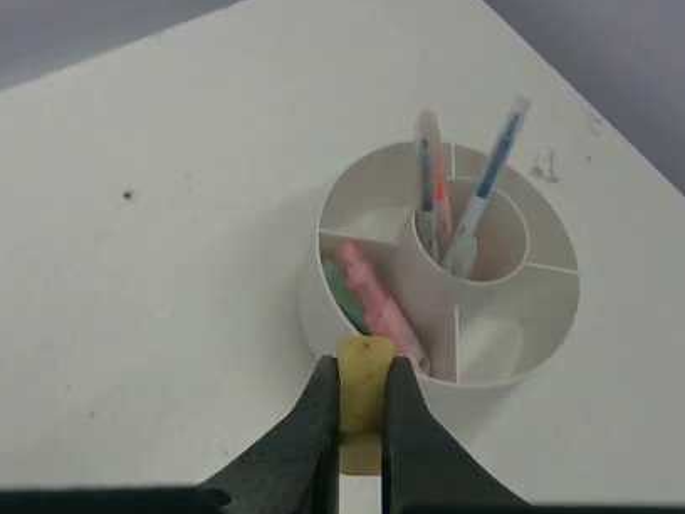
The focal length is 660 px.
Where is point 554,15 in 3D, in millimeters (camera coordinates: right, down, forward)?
(196, -221, 598)

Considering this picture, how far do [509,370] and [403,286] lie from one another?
91mm

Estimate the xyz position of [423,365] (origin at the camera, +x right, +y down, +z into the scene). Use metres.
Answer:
(0.041, 0.055, 0.327)

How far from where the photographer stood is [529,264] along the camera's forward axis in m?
0.351

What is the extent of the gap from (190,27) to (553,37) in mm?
326

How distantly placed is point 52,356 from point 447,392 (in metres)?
0.218

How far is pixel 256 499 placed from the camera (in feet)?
0.242

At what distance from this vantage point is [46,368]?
366 mm

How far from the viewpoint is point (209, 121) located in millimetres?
471

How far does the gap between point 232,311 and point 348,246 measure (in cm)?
10.7

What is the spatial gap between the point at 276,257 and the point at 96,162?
0.427ft

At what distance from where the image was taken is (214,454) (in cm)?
36.0

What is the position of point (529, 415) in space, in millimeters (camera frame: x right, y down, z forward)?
(120, 102, 407)

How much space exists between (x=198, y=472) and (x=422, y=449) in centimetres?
29.1

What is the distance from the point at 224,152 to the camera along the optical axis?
18.13 inches

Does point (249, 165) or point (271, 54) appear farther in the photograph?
point (271, 54)

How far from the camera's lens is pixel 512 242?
0.332 m

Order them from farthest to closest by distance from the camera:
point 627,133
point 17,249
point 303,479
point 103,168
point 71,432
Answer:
point 627,133, point 103,168, point 17,249, point 71,432, point 303,479

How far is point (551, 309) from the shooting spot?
13.75 inches

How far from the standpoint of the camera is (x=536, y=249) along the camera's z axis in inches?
14.29

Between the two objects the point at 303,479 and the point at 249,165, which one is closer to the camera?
the point at 303,479

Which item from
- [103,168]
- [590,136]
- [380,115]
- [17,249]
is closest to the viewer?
[17,249]

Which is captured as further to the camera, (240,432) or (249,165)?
(249,165)
